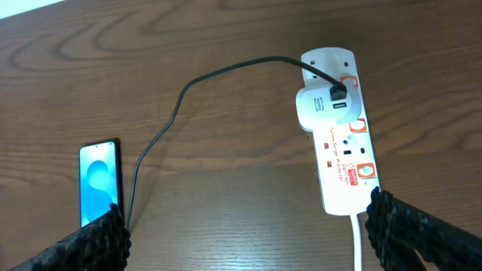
| required lateral move for the white adapter near (320, 105) | right |
| forward gap from the gripper tips along the tool axis to the white adapter near (320, 105) | 188mm |
